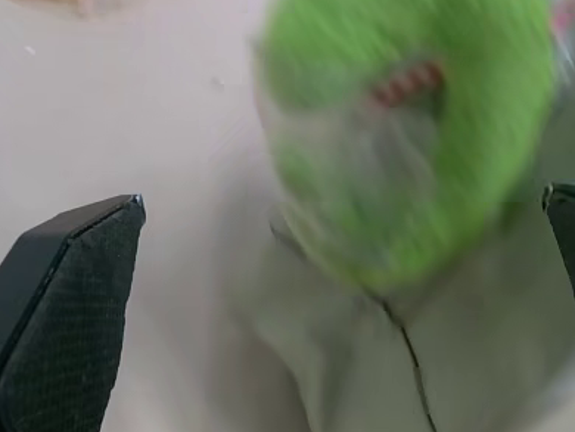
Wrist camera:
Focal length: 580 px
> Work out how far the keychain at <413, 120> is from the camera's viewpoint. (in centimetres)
12.3 cm
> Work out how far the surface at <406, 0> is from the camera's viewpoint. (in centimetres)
11.1 cm
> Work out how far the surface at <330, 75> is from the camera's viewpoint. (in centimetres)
12.0 cm
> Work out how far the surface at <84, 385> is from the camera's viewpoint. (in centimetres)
7.6 cm
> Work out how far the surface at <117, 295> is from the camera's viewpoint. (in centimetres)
9.2 cm
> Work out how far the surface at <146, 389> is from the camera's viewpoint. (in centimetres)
20.6 cm
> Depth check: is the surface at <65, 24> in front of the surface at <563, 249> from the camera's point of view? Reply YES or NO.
NO
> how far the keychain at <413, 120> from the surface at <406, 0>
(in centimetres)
2.5 cm
